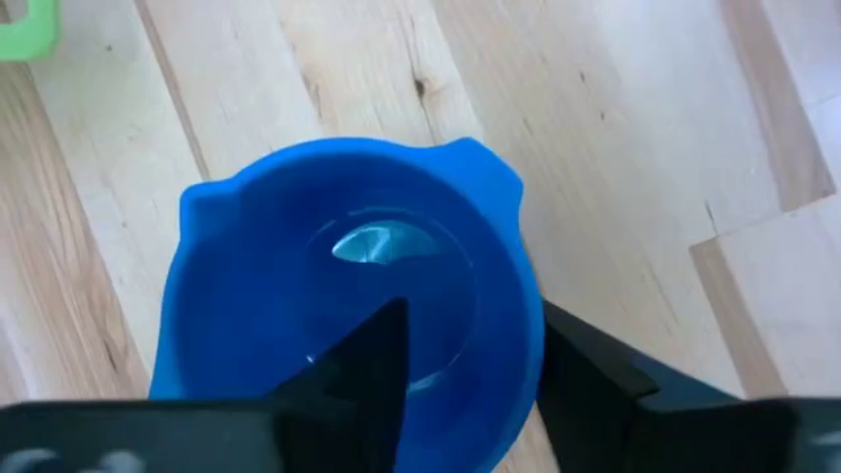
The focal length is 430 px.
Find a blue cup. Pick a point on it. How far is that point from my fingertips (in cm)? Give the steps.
Where the fingertips would meet: at (464, 315), depth ~ 11.0 cm
Blue cup: at (355, 222), depth ~ 12.5 cm
Forward = object depth - fingertip depth = 12.5 - 11.0 = 1.5 cm
Right of the fingertips ~ -3.0 cm
Down from the fingertips ~ -2.4 cm
Distance = sqrt(forward**2 + right**2 + down**2) = sqrt(1.5**2 + (-3.0)**2 + (-2.4)**2) = 4.1 cm
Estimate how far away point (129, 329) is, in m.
0.14
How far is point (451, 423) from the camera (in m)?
0.10
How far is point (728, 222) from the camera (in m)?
0.12
